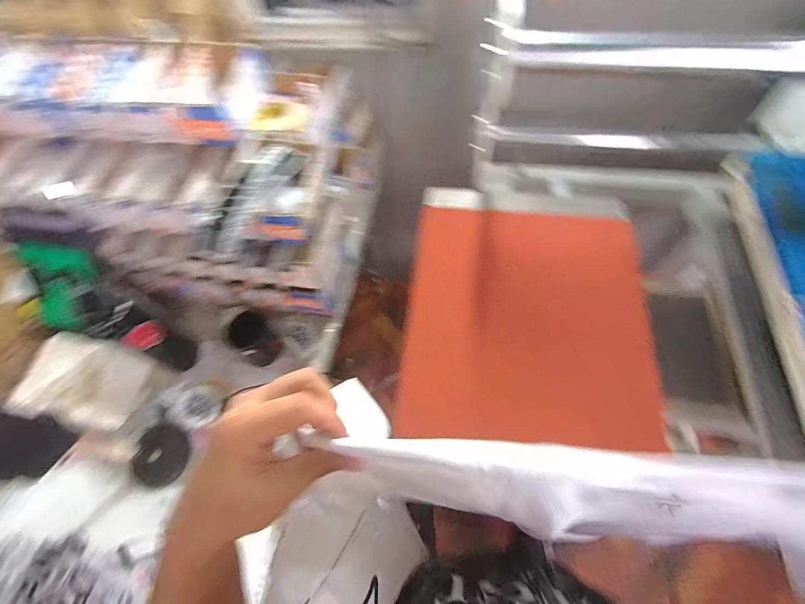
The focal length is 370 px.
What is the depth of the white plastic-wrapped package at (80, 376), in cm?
70.6
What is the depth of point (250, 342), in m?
0.72
